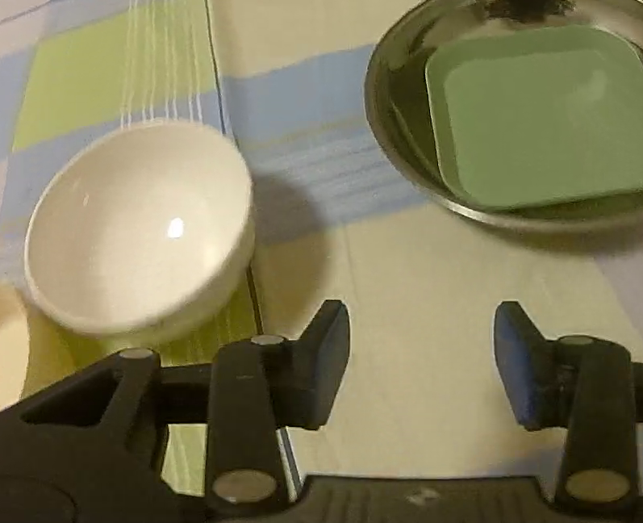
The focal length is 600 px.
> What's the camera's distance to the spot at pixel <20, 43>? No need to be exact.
52 cm
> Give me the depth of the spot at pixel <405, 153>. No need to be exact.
31 cm
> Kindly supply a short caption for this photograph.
Robotic gripper above a tabletop with dishware
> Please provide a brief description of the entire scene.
A black two-fingered gripper is open above a surface covered with a patterned cloth. A bowl stands on the left, while a round metal dish holding a rectangular item with rounded corners is at the upper right. Part of another pale object is visible at the left edge.
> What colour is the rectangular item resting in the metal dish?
The rectangular item is green.
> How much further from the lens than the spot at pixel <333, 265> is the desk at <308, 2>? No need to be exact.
13 cm
